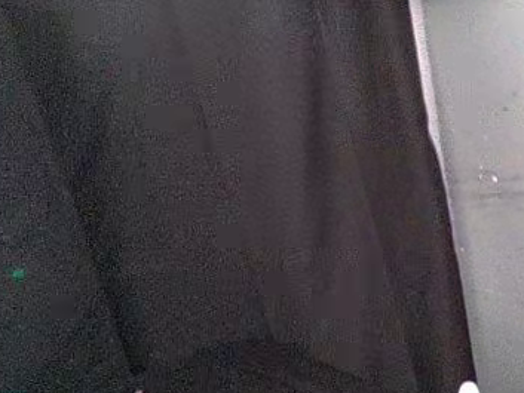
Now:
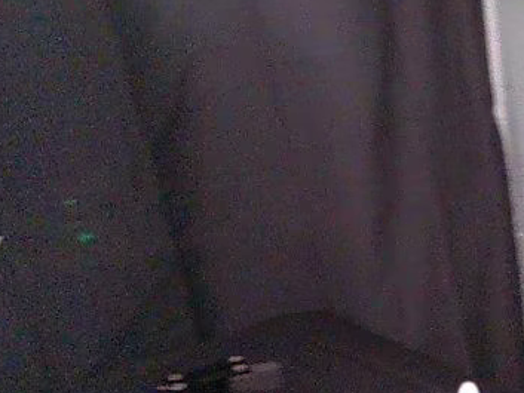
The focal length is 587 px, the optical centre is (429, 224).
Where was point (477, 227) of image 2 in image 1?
[415, 244]
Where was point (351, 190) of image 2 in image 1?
[285, 212]
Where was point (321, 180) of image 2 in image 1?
[254, 202]
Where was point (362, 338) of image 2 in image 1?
[297, 362]
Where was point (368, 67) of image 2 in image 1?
[298, 88]
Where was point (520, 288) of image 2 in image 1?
[461, 303]
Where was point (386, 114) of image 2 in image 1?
[318, 134]
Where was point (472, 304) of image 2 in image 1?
[415, 322]
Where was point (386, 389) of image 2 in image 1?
out of view
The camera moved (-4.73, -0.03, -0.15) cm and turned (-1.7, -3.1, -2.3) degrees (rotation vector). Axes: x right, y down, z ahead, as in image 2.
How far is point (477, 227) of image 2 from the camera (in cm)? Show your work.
Match in image 1: (415, 244)
Lens distortion: small
With the camera's turn undone = (415, 244) rotated by (1.7, 3.1, 2.3) degrees = (446, 227)
Parallax in x = 446 − 477 = -31 px
Pixels from centre = 446 − 429 = 17 px
Depth = (focal length × move right − pixels from centre × move ahead) ÷ parallax = (587 × (-4.73) − 17 × (-0.15)) ÷ (-31) = (-2776.51 − (-2.55)) ÷ (-31) = -2773.96 ÷ (-31) = 89.5 cm
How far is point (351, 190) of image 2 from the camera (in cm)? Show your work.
Match in image 1: (285, 212)
Lens distortion: small
With the camera's turn undone = (285, 212) rotated by (1.7, 3.1, 2.3) degrees = (319, 190)
Parallax in x = 319 − 351 = -32 px
Pixels from centre = 319 − 429 = -110 px
Depth = (focal length × move right − pixels from centre × move ahead) ÷ parallax = (587 × (-4.73) − (-110) × (-0.15)) ÷ (-32) = (-2776.51 − 16.5) ÷ (-32) = -2793.01 ÷ (-32) = 87.3 cm
